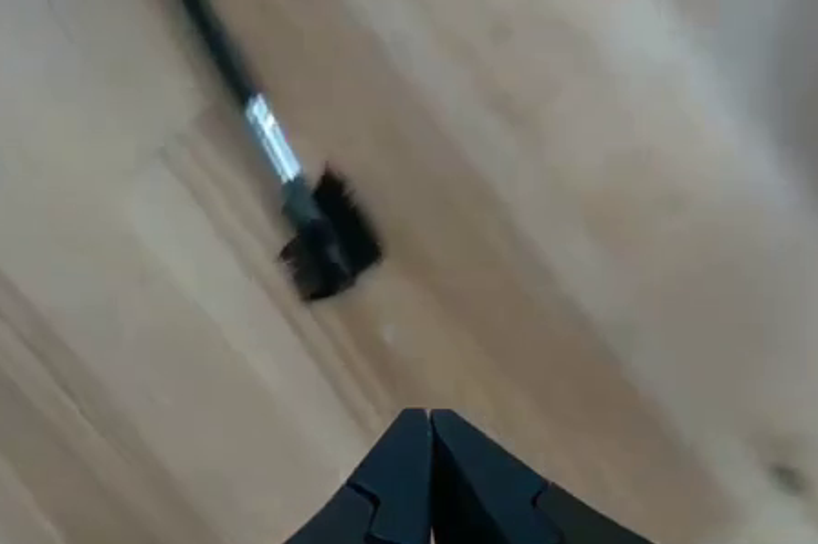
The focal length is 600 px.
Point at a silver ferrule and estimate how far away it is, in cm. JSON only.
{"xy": [262, 119], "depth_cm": 14.7}
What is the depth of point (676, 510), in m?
0.154
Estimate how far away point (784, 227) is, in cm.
14.5
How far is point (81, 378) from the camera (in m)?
0.157
